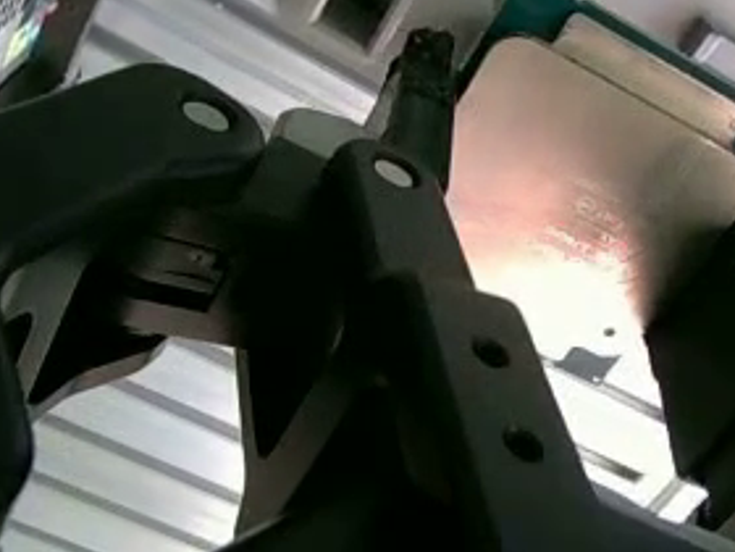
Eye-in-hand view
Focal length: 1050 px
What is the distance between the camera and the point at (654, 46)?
0.133 m

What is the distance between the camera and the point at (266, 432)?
0.108 m

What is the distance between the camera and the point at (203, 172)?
0.101 m

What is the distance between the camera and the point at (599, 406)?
0.501 m

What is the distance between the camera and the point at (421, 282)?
0.090 m

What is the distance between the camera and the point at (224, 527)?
0.569 m

